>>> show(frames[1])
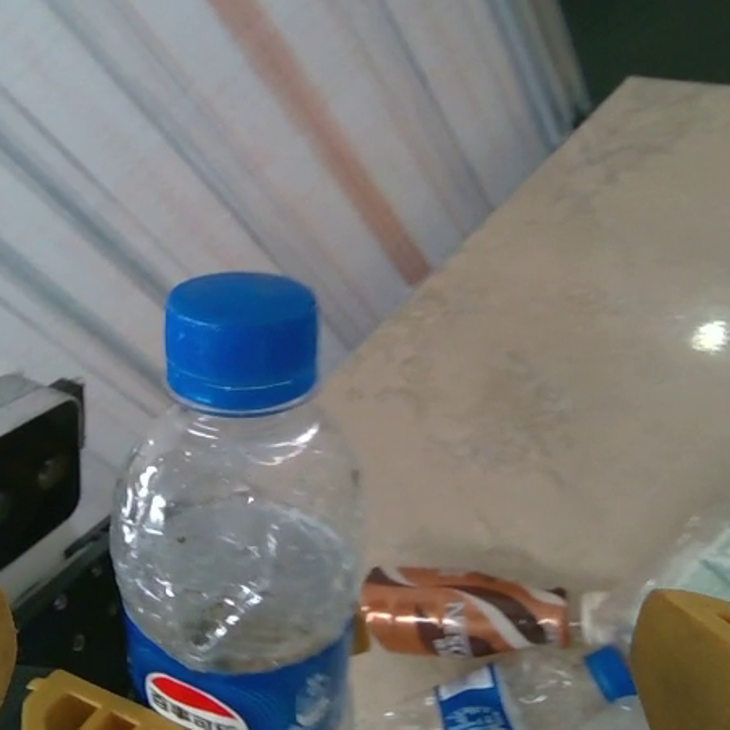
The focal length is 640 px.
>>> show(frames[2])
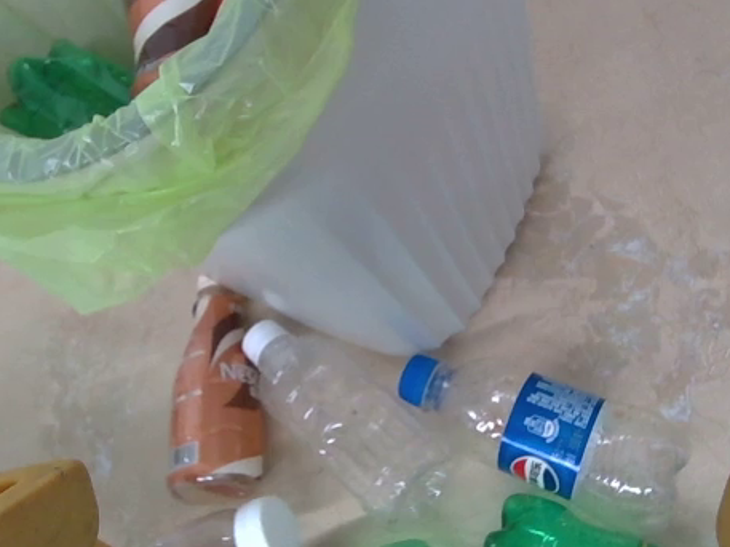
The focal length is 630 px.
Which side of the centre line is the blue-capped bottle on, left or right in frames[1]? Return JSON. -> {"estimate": "left"}
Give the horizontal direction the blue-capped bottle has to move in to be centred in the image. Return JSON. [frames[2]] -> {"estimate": "left"}
